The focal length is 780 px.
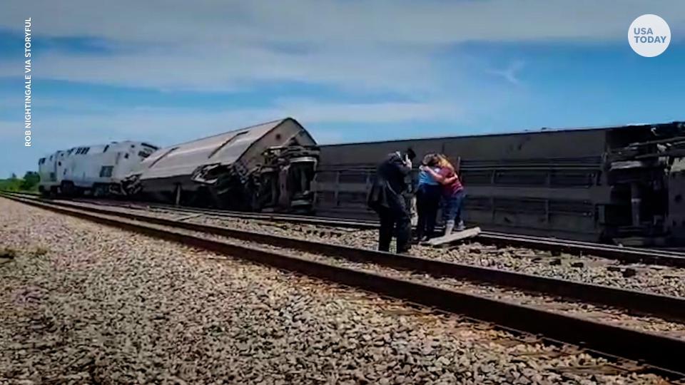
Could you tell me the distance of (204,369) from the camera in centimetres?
484

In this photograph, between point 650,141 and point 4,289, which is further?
point 650,141

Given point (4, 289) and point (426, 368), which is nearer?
point (426, 368)

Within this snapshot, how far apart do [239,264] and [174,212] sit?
14.3m

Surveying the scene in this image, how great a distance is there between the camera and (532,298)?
7.14m

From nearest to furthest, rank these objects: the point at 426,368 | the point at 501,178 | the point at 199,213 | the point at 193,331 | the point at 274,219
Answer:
the point at 426,368
the point at 193,331
the point at 501,178
the point at 274,219
the point at 199,213

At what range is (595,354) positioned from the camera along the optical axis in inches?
186

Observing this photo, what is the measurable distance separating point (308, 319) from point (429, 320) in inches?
37.7

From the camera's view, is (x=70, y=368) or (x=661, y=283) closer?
(x=70, y=368)

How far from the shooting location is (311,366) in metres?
4.77

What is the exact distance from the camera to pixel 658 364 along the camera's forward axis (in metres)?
4.40

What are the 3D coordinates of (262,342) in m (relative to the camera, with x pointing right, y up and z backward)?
(-0.57, -1.06, -5.48)

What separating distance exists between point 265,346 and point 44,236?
11.9 m

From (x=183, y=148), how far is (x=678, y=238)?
23033 millimetres

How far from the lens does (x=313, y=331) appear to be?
5.75m

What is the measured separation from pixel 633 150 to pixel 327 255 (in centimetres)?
517

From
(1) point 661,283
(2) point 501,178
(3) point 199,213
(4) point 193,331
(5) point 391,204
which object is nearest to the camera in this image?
(4) point 193,331

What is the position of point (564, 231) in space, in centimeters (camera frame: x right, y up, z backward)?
(375, -66, -1318)

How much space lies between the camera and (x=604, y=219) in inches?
487

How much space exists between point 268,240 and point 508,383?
369 inches

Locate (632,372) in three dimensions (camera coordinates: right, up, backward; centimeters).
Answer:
(161, -100, -433)

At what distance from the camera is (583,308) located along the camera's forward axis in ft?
21.7

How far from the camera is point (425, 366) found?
464 cm
